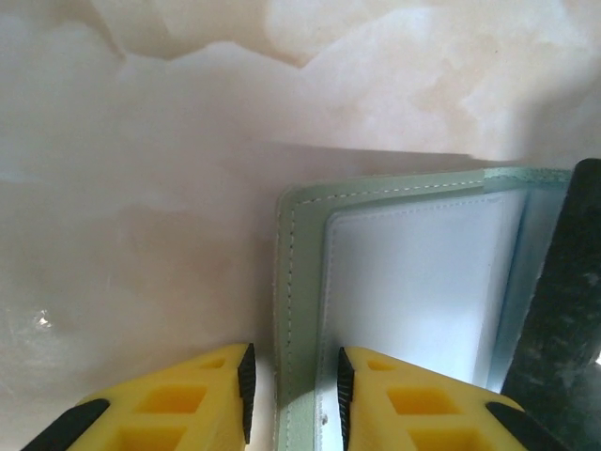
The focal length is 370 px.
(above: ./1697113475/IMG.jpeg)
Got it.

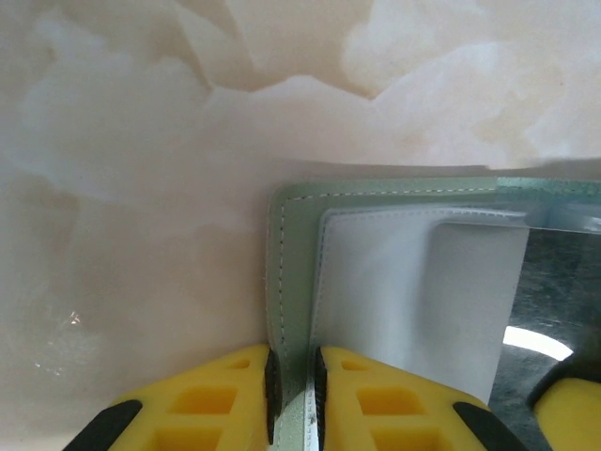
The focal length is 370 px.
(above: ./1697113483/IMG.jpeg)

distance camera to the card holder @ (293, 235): 0.083 m
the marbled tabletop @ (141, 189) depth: 0.074 m
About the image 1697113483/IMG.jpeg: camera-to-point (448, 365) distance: 0.103 m
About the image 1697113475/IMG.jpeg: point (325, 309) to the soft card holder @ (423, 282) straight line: 0.030 m
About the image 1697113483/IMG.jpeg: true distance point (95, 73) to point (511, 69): 0.090 m
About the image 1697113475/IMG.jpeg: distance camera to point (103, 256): 0.076 m
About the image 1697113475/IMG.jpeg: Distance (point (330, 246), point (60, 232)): 0.055 m
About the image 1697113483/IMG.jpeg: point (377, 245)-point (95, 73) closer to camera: point (95, 73)
